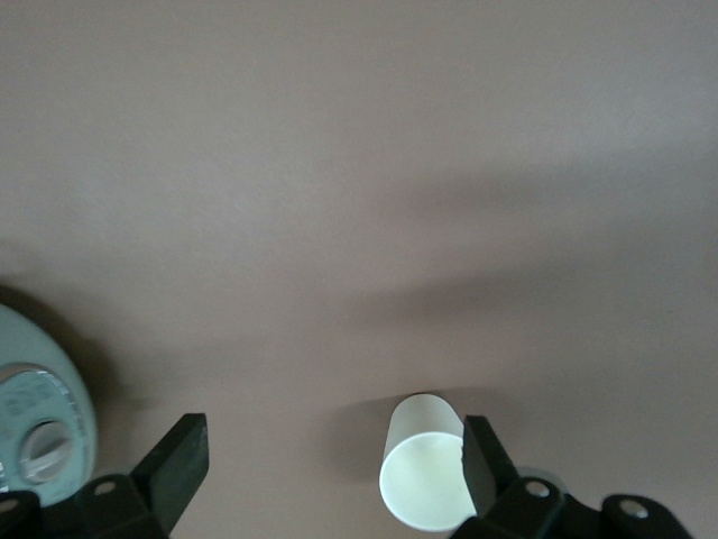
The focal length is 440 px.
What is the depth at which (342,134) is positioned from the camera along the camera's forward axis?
34.2 cm

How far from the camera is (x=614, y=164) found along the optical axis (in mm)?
342

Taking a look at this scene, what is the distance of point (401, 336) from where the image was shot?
37.1cm

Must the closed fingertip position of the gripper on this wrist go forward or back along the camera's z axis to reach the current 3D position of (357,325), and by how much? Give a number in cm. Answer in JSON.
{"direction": "forward", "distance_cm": 20.5}

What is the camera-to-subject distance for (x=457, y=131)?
0.340 metres

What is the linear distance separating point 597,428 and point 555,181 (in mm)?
220

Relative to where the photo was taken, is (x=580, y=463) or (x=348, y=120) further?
(x=580, y=463)

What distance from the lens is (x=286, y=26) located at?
32.9 cm

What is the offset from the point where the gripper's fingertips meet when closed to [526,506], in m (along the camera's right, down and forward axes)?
(0.048, -0.009, -0.065)

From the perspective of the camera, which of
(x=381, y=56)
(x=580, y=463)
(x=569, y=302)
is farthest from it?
(x=580, y=463)

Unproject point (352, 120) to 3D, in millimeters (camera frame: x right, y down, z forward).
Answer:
(-8, -120, 340)

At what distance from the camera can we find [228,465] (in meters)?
0.396

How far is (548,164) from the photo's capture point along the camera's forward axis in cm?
34.3

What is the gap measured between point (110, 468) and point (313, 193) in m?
0.315

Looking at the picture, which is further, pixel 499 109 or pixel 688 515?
pixel 688 515

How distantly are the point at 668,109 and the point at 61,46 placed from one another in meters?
0.473

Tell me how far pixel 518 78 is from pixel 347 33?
0.136 meters

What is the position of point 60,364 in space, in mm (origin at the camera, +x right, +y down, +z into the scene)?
(-239, 71, 341)

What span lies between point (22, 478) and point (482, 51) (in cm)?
44.0

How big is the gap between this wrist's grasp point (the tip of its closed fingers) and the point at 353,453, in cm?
24.8

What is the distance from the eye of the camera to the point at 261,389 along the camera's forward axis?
1.253 feet

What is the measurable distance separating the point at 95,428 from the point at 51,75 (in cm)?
28.9

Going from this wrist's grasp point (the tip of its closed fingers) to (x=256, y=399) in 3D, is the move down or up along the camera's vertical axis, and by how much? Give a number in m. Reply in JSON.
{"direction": "down", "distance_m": 0.048}

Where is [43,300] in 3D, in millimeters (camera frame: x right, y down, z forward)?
(-275, 22, 371)

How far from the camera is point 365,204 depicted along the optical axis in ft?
1.153

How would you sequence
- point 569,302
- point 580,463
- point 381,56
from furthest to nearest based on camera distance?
point 580,463
point 569,302
point 381,56

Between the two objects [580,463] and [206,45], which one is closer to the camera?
[206,45]
